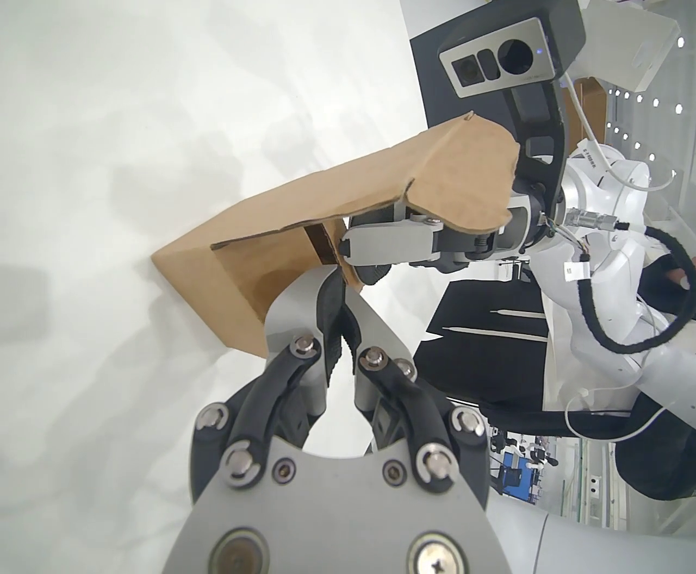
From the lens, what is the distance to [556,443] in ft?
16.828

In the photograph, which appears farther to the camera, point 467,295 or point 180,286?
point 467,295

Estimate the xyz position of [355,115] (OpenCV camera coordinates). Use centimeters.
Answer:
(1.9, -20.9, 30.4)

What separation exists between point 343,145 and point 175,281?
0.232 meters

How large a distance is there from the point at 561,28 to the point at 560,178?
0.090 m

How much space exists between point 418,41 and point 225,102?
39.08 inches

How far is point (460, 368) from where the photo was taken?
70.9 cm

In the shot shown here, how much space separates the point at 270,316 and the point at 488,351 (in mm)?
718

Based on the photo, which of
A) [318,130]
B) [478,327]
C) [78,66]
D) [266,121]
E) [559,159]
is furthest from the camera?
[478,327]

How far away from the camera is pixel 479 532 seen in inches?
1.94

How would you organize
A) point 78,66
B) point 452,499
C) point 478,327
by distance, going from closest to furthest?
point 452,499
point 78,66
point 478,327

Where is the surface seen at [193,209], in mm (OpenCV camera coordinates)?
(-97, -54, 170)

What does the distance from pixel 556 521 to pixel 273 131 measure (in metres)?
0.566

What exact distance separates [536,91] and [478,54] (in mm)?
49

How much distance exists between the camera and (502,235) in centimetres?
15.7

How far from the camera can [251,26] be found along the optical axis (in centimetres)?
19.5

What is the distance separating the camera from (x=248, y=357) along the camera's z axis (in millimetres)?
205

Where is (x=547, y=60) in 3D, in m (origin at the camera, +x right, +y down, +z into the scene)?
(0.097, -0.108, 0.109)

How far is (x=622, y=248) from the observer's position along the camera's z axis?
0.693 ft

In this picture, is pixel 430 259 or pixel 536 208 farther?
pixel 536 208

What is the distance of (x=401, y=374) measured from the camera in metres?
0.079

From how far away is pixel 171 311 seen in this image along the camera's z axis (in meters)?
0.161

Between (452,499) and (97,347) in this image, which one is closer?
(452,499)
